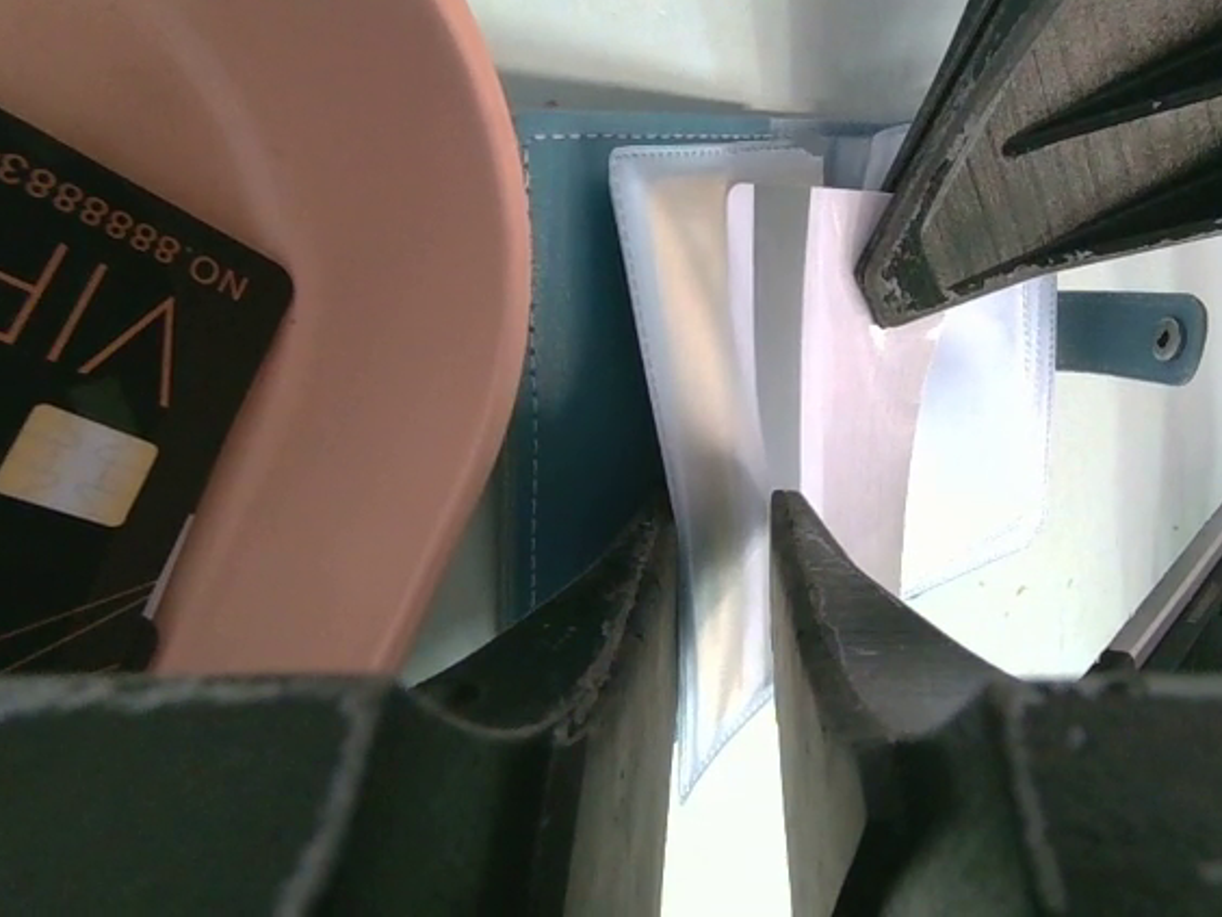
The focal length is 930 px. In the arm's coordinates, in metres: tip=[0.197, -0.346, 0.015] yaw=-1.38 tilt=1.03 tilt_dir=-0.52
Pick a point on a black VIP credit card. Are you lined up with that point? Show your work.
Black VIP credit card: at (42, 319)
Going straight down, the gripper lands at: (722, 510)
Error right in the image ≈ -0.086 m
Error up in the image ≈ 0.036 m
Image right, in the arm's axes = (cos(yaw), sin(yaw)) = (cos(-1.38), sin(-1.38)) = (0.190, -0.982)
Image up, in the arm's axes = (-sin(yaw), cos(yaw)) = (0.982, 0.190)
Move = error right × image right + error up × image up = -0.086 × (0.190, -0.982) + 0.036 × (0.982, 0.190) = (0.019, 0.091) m
Target = tip + move = (0.197, -0.346) + (0.019, 0.091) = (0.216, -0.255) m
Length of the move = √(0.019² + 0.091²) = 0.093 m
Lined up (within 0.02 m)? 0.093 ≥ 0.02, so no
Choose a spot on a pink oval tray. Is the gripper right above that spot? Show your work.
Pink oval tray: at (213, 27)
Going straight down, the gripper lands at: (722, 510)
Error right in the image ≈ -0.070 m
Error up in the image ≈ 0.062 m
Image right, in the arm's axes = (cos(yaw), sin(yaw)) = (cos(-1.38), sin(-1.38)) = (0.190, -0.982)
Image up, in the arm's axes = (-sin(yaw), cos(yaw)) = (0.982, 0.190)
Move = error right × image right + error up × image up = -0.070 × (0.190, -0.982) + 0.062 × (0.982, 0.190) = (0.048, 0.081) m
Target = tip + move = (0.197, -0.346) + (0.048, 0.081) = (0.245, -0.265) m
Length of the move = √(0.048² + 0.081²) = 0.094 m
Lined up (within 0.02 m)? 0.094 ≥ 0.02, so no
